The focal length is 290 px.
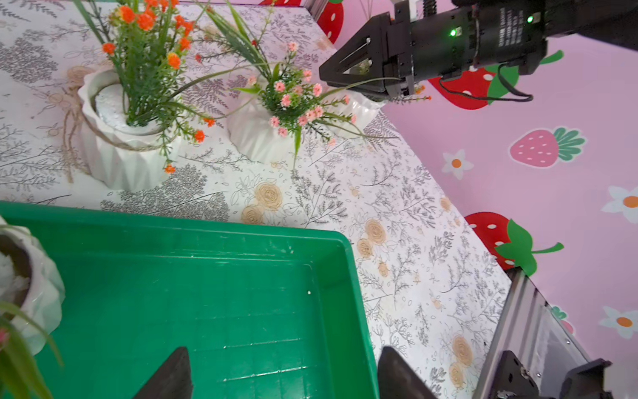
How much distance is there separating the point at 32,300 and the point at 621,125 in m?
0.725

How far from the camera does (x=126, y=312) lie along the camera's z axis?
231 mm

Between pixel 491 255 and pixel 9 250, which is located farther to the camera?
pixel 491 255

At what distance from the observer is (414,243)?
19.19 inches

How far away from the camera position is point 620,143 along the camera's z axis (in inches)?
19.30

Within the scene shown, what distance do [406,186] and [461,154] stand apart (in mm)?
171

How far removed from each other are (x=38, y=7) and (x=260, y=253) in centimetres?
38.7

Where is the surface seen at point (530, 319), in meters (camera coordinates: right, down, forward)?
(0.378, 0.202, 0.563)

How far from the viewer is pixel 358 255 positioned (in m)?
0.407

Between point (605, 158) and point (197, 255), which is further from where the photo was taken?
point (605, 158)

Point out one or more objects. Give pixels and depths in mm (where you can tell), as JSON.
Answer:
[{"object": "storage box", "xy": [199, 234]}, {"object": "potted gypsophila", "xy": [42, 289], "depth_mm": 157}, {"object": "orange-flowered pot", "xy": [118, 159], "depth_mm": 232}]

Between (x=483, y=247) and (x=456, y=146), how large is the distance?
196mm

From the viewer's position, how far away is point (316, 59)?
1.909 ft

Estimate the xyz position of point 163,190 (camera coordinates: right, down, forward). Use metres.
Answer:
(-0.171, -0.009, 0.294)

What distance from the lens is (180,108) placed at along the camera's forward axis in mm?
217

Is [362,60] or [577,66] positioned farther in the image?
[577,66]

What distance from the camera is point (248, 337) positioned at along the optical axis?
0.911ft

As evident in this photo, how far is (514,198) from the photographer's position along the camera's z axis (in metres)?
0.597
